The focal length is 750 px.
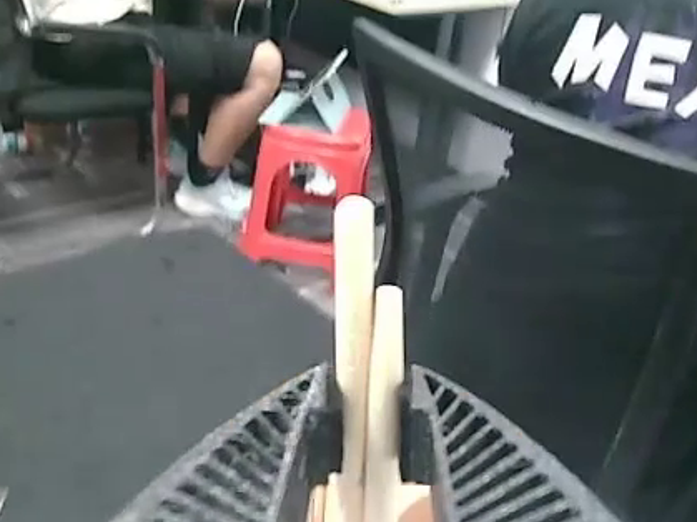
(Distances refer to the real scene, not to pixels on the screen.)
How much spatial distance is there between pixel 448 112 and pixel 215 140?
1283 millimetres

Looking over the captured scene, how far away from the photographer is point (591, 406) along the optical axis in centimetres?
66.6

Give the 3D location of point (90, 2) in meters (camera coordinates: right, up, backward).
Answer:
(-0.531, 0.536, -1.607)

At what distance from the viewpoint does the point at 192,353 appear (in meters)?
0.59

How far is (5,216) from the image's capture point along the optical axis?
187.2 cm

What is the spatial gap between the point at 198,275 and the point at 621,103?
15.52 inches

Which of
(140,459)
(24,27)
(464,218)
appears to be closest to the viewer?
(140,459)

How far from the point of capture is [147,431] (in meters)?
0.53

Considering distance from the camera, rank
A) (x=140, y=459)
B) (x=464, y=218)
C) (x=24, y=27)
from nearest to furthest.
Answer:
(x=140, y=459) < (x=464, y=218) < (x=24, y=27)

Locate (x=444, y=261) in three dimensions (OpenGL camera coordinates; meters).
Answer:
(0.095, -0.001, -0.738)

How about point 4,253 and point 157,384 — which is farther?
point 4,253

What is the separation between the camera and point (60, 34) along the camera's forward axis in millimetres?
1579

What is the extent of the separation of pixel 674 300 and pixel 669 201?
83 mm

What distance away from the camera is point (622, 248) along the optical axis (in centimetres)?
59.1

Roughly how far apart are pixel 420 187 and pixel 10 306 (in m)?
0.37

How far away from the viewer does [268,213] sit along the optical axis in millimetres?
1726

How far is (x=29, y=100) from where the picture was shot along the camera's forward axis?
162.5 centimetres

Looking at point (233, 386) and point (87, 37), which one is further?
point (87, 37)

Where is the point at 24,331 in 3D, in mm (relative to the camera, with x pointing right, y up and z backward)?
(-246, -54, -600)

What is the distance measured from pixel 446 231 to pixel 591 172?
0.588 feet

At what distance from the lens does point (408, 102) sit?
0.69 metres

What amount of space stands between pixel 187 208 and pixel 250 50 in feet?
1.40
